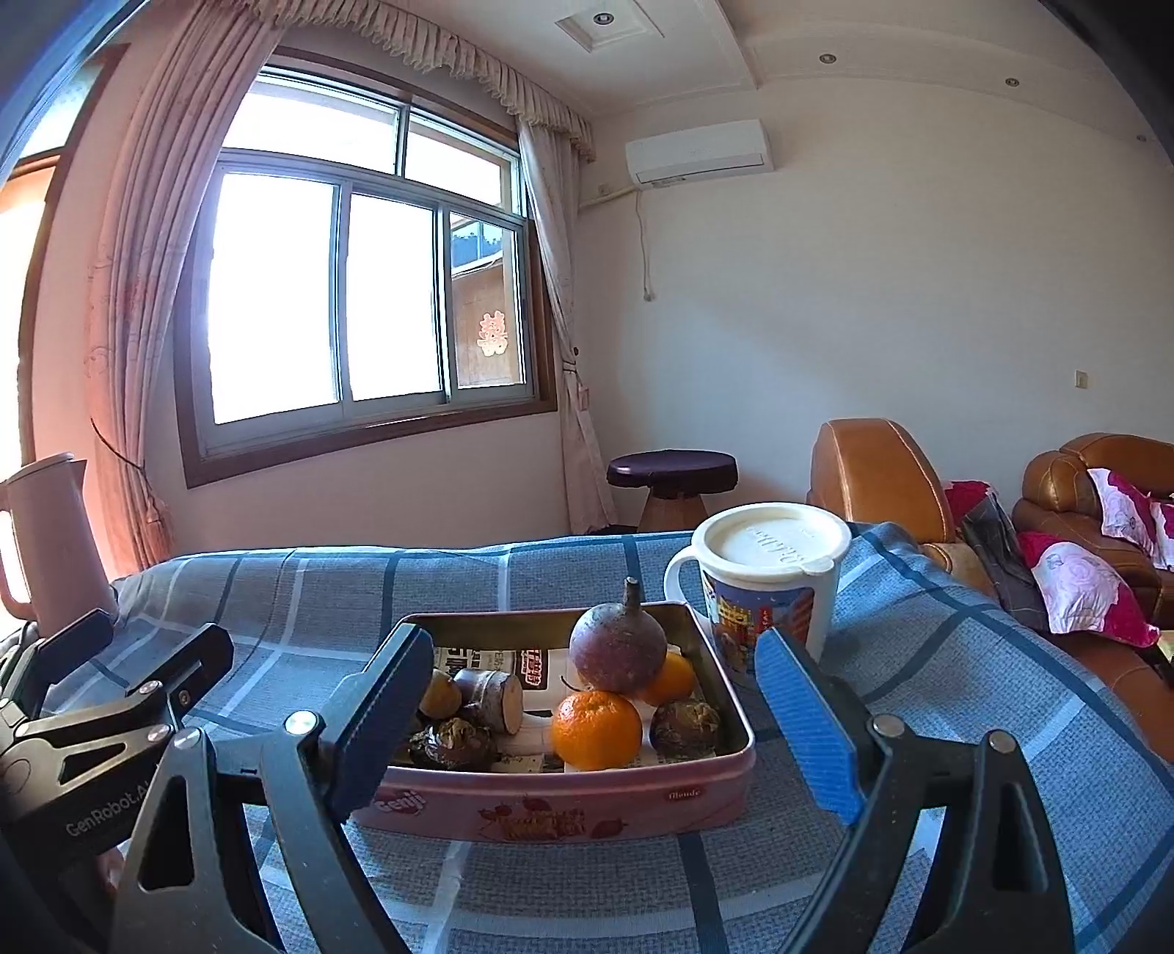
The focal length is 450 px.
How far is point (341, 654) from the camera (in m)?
0.32
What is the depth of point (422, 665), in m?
0.10
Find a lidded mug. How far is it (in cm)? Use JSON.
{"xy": [767, 579], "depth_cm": 21.9}
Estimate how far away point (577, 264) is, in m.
2.43
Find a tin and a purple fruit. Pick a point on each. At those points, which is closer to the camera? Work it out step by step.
Tin: pixel (557, 803), depth ≈ 15.5 cm
Purple fruit: pixel (618, 652), depth ≈ 21.9 cm
Comparison: 15.5 < 21.9
Closer: tin
